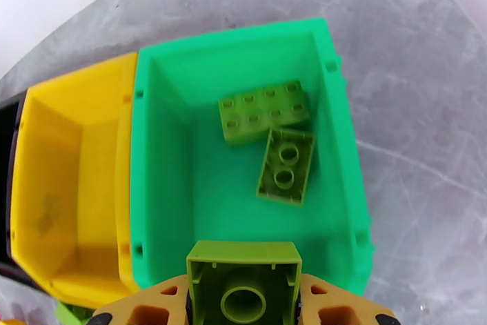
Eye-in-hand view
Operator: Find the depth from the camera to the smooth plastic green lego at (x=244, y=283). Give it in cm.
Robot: 6.7 cm
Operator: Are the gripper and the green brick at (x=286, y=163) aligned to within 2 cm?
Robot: no
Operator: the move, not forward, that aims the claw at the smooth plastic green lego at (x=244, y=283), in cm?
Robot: left: 0.1 cm; up: 2.3 cm
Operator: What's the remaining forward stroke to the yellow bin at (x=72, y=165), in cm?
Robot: 14.5 cm
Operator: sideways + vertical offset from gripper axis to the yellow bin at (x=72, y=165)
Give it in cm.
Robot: left: 16.0 cm; down: 4.2 cm
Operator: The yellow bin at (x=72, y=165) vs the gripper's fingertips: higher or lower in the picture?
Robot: higher
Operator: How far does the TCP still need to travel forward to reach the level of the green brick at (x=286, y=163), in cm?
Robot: 10.7 cm
